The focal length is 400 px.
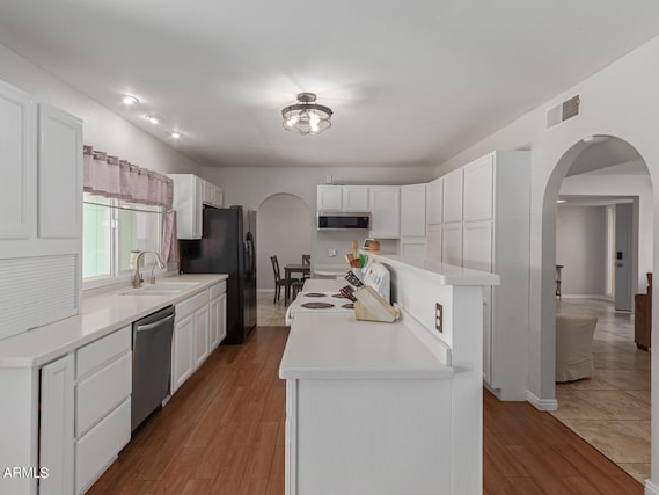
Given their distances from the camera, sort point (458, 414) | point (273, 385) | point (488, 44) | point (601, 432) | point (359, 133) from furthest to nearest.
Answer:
point (359, 133) → point (273, 385) → point (601, 432) → point (488, 44) → point (458, 414)

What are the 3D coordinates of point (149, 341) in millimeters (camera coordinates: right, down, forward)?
(-1195, 626, 2684)

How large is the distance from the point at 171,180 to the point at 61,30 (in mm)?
2487

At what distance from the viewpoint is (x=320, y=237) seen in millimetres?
6419

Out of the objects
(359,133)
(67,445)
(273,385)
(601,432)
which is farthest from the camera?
(359,133)

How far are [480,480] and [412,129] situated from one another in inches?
131

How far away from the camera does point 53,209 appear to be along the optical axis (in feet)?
7.12

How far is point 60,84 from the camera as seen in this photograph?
2858mm

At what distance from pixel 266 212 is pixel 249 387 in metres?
6.92

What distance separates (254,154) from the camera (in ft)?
17.6

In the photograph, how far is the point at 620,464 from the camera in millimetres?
2355

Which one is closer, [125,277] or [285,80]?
[285,80]

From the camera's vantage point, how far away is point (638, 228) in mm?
6978

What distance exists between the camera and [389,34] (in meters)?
2.16

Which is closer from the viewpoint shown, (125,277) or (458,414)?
(458,414)

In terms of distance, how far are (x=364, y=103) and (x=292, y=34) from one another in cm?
122

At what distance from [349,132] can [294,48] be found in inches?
76.5

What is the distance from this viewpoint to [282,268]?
33.1 ft

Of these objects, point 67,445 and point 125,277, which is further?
point 125,277

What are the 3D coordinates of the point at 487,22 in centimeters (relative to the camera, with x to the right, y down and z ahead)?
(81, -115, 203)

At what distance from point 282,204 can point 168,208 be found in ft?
18.6

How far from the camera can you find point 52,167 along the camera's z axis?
215 cm

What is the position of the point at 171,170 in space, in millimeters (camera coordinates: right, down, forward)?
(-1961, -954, 5015)
